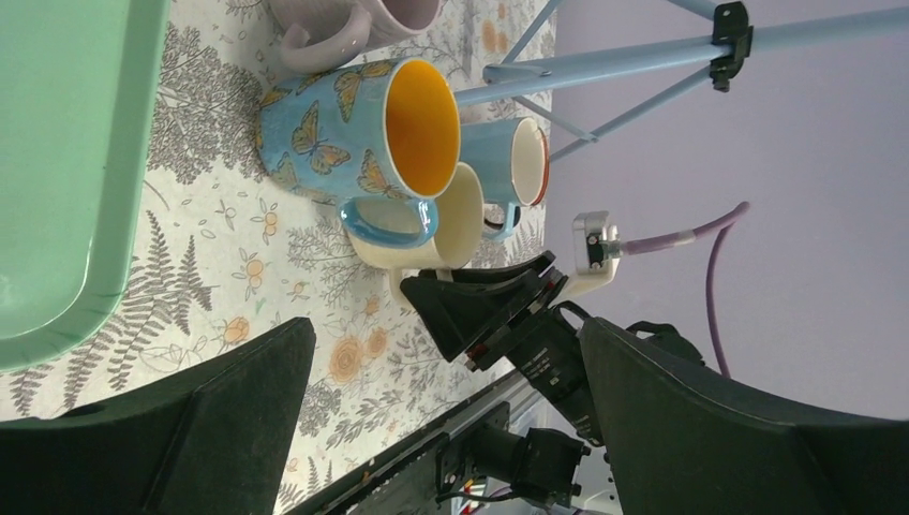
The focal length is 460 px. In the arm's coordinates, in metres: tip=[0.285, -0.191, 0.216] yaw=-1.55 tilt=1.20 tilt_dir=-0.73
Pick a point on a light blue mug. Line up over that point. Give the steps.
Light blue mug: pixel (358, 138)
Going straight down, the gripper lands at: (129, 273)
Offset right in the image: about 0.078 m
Offset up in the image: about 0.074 m
Image right, in the arm's axes = (cos(yaw), sin(yaw)) = (cos(-1.55), sin(-1.55)) = (0.021, -1.000)
Image up, in the arm's axes = (-sin(yaw), cos(yaw)) = (1.000, 0.021)
Move = offset right * image right + offset up * image up = 0.078 * (0.021, -1.000) + 0.074 * (1.000, 0.021) = (0.076, -0.076) m
Target = tip + move = (0.285, -0.191) + (0.076, -0.076) = (0.361, -0.267) m
Length of the move = sqrt(0.076^2 + (-0.076)^2) = 0.107 m
Already lined up (within 0.02 m)? 0.107 >= 0.02, so no
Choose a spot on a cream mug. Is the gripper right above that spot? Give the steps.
Cream mug: pixel (462, 217)
Going straight down, the gripper lands at: (129, 273)
Offset right in the image: about 0.244 m
Offset up in the image: about 0.027 m
Image right, in the arm's axes = (cos(yaw), sin(yaw)) = (cos(-1.55), sin(-1.55)) = (0.021, -1.000)
Image up, in the arm's axes = (-sin(yaw), cos(yaw)) = (1.000, 0.021)
Move = offset right * image right + offset up * image up = 0.244 * (0.021, -1.000) + 0.027 * (1.000, 0.021) = (0.032, -0.243) m
Target = tip + move = (0.285, -0.191) + (0.032, -0.243) = (0.317, -0.434) m
Length of the move = sqrt(0.032^2 + (-0.243)^2) = 0.245 m
Lined up (within 0.02 m)? 0.245 >= 0.02, so no
